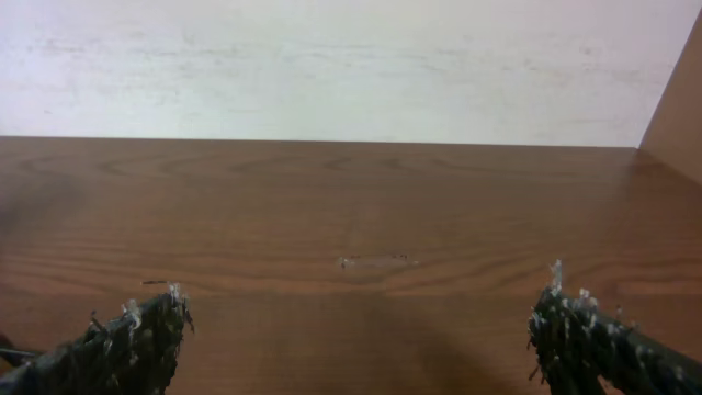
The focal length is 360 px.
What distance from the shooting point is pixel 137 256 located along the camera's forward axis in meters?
0.355

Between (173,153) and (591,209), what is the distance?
23.96 inches

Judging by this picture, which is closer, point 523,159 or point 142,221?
point 142,221

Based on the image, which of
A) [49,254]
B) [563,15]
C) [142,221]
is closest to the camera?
[49,254]

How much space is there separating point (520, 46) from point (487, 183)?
22.7 centimetres

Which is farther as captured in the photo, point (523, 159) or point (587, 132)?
point (587, 132)

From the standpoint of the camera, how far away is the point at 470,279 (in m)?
0.346

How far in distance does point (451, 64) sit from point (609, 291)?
382 millimetres

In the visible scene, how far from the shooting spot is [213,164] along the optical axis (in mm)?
532

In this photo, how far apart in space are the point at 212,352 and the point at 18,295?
0.192 meters

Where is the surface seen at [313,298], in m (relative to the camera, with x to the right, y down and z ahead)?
(-0.031, 0.092, 0.317)

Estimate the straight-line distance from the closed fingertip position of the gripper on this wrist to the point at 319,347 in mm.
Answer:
201

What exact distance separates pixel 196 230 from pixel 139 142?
296mm

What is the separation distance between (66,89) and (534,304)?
2.346 feet

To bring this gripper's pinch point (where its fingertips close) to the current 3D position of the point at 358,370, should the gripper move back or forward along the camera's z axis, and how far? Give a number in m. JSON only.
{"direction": "forward", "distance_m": 0.167}

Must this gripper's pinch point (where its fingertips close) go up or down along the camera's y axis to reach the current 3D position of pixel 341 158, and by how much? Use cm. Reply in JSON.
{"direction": "up", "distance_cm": 9.3}

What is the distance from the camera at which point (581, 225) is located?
0.430m

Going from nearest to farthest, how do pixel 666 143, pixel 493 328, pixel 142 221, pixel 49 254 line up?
pixel 493 328
pixel 49 254
pixel 142 221
pixel 666 143

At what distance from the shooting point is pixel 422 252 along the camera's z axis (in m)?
0.376

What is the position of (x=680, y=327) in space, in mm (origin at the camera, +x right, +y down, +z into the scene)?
(287, 114, 304)

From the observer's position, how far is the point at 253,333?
0.935ft

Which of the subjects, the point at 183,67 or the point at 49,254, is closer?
the point at 49,254

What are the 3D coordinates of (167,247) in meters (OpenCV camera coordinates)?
(-0.188, 0.054, 0.370)

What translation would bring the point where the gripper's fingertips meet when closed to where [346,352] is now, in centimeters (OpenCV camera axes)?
(-0.1, 8.6, 17.9)

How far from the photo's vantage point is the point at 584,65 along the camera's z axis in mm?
564

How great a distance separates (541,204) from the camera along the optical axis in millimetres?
466

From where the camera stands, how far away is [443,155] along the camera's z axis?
587mm
